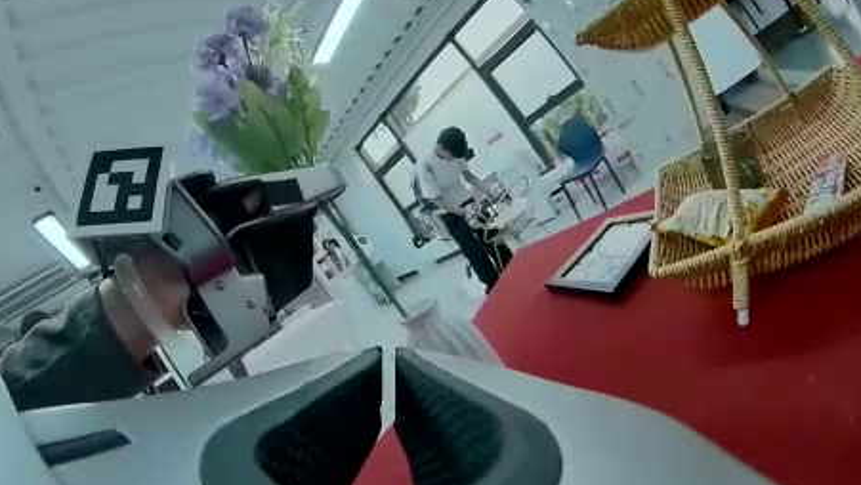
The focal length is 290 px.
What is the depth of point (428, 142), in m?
4.213
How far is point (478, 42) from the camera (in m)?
3.148
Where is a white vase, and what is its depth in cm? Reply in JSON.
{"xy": [436, 331], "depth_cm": 20.1}
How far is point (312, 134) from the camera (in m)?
0.219
